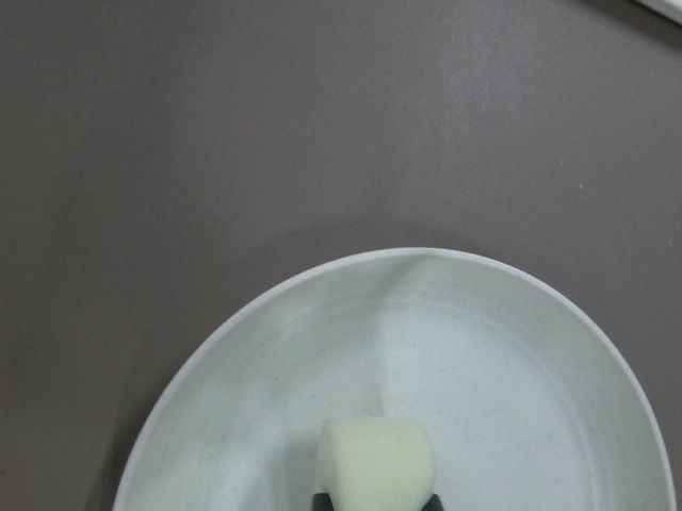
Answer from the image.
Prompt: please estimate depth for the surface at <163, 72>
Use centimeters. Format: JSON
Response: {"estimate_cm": 19.4}

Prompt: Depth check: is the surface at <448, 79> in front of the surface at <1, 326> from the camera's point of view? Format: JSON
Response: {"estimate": false}

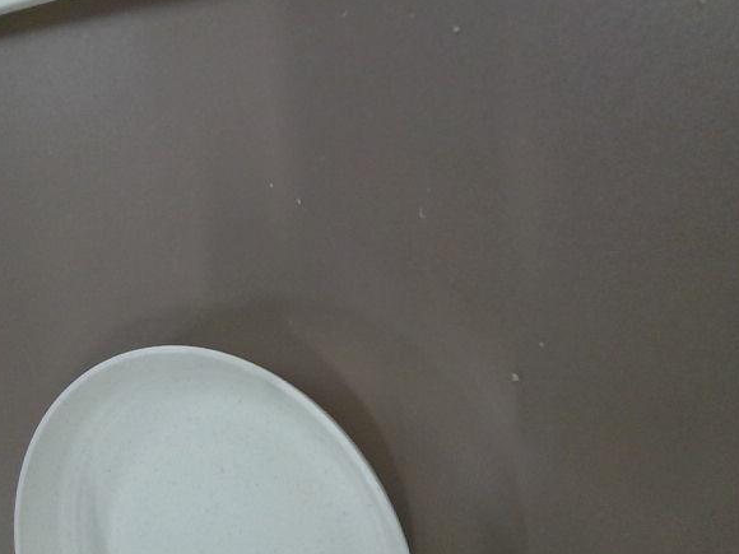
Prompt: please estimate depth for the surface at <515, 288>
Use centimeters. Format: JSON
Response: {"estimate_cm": 21.5}

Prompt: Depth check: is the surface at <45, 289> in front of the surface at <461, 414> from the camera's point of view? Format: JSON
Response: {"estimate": false}

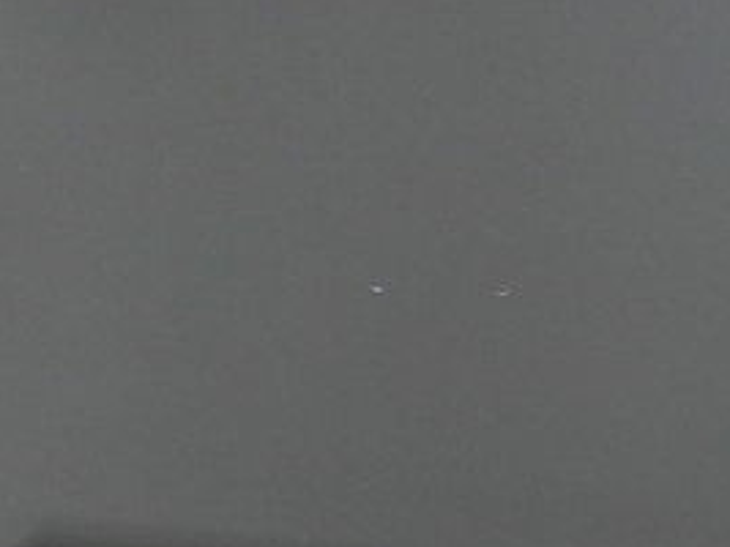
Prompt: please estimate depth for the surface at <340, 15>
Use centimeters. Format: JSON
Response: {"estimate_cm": 36.1}

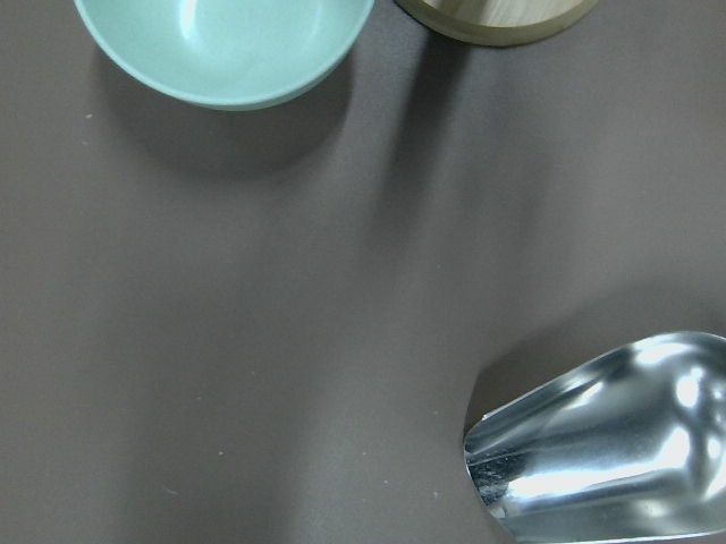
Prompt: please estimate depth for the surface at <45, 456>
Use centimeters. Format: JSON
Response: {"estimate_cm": 27.1}

